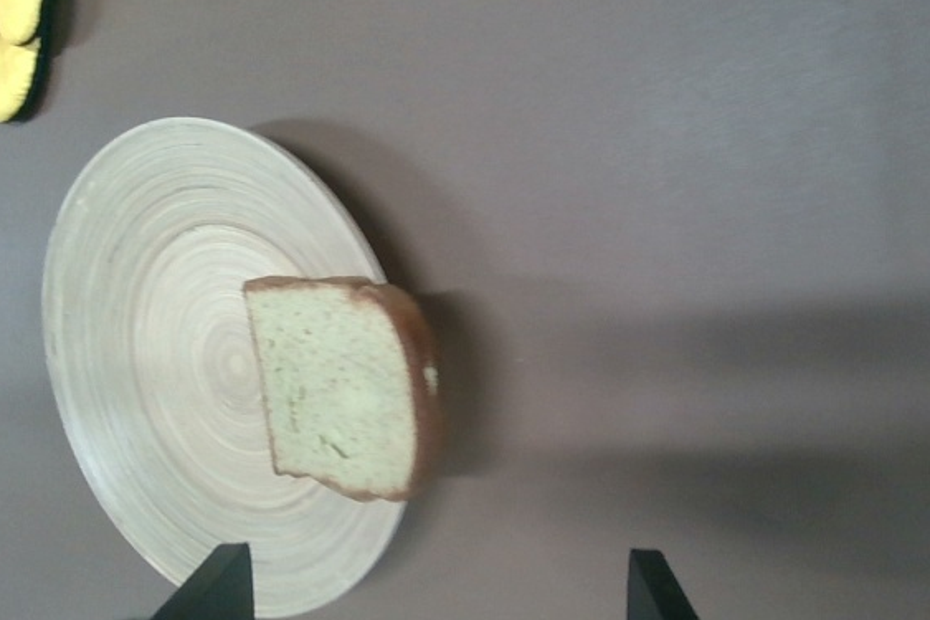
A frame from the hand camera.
is the plate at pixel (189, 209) left of the jaws
Return a boolean.
=> true
Can you tell me how I should move the hand, sideways, vertically and forward or back, to get to the bread at pixel (342, 344)?
=> 0.057 meters to the left; 0.037 meters up; 0.149 meters forward
How far is it, along the gripper's heading, from the fingertips to the plate?
=> 0.238 meters
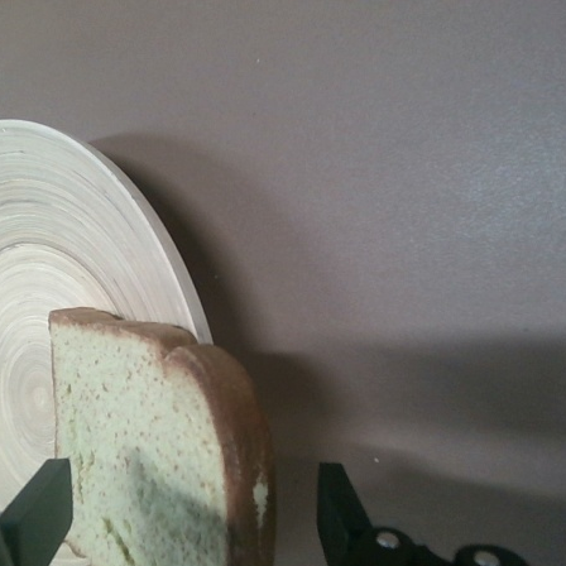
is the plate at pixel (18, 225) left of the jaws
Return a boolean.
=> true
Can you tell me how I should move the hand, sideways, vertically and forward or back, to get to the bread at pixel (164, 431)?
=> 0.011 meters to the left; 0.018 meters up; 0.000 meters back
How far is it, along the gripper's heading, from the fingertips to the plate?
=> 0.119 meters
